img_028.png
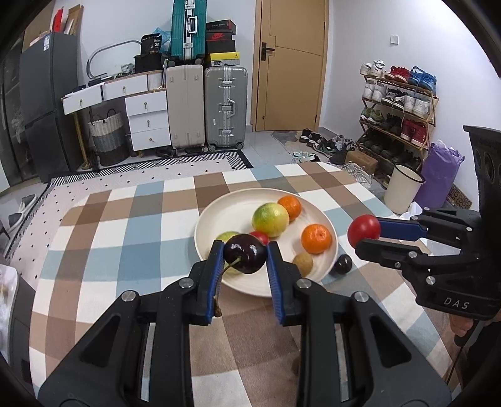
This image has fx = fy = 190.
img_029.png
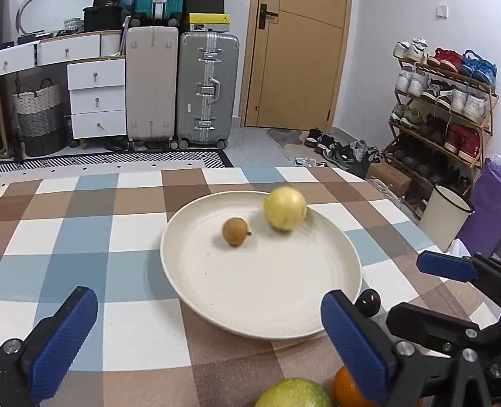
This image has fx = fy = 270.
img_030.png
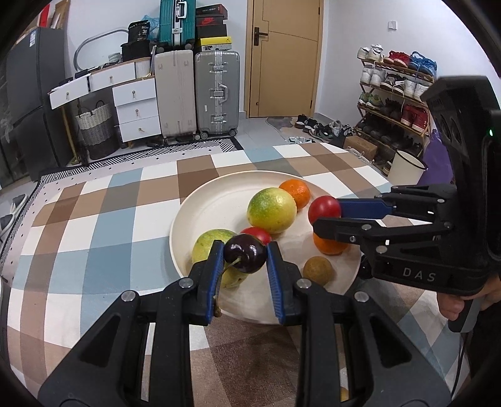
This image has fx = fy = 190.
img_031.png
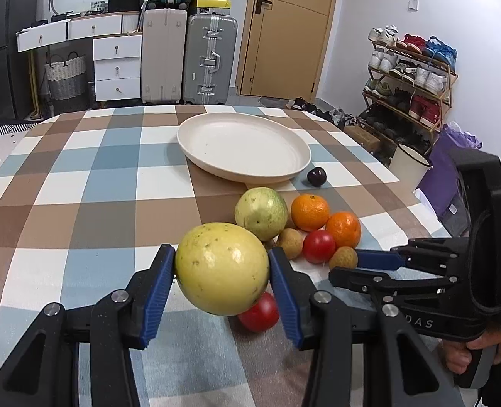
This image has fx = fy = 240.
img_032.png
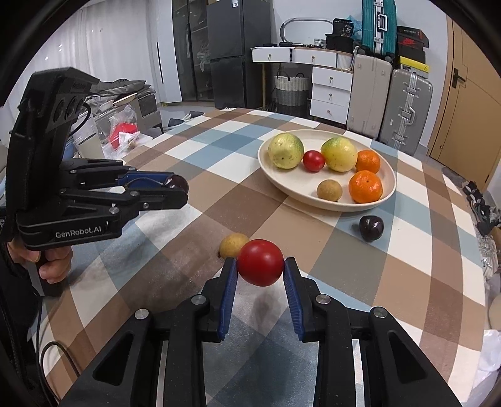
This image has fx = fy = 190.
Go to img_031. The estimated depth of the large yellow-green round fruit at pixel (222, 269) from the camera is 10 cm.
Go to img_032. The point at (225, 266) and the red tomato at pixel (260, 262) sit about 2 cm from each other.
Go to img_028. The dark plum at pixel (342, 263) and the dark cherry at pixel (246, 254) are 17 cm apart.
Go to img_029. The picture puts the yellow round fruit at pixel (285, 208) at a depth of 29 cm.
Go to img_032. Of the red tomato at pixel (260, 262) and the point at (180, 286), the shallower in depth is the red tomato at pixel (260, 262).
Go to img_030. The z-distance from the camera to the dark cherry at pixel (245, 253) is 11 cm.
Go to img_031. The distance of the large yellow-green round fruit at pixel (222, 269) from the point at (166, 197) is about 18 cm.
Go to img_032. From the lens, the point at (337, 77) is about 117 cm away.
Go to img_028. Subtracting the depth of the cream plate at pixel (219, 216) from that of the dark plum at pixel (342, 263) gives -8 cm.
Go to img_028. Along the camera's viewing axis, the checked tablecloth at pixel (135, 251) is 25 cm out.
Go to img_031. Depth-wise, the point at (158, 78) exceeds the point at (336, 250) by 122 cm.
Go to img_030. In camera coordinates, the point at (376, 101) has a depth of 119 cm.
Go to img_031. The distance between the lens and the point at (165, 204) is 24 cm.
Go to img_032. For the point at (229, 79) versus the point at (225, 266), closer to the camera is the point at (225, 266).
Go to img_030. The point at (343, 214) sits 16 cm from the camera.
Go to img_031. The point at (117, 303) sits 7 cm from the camera.
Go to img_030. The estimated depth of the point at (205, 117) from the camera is 145 cm.
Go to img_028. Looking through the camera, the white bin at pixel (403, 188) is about 95 cm away.
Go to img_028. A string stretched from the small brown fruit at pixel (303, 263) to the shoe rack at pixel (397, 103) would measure 153 cm.
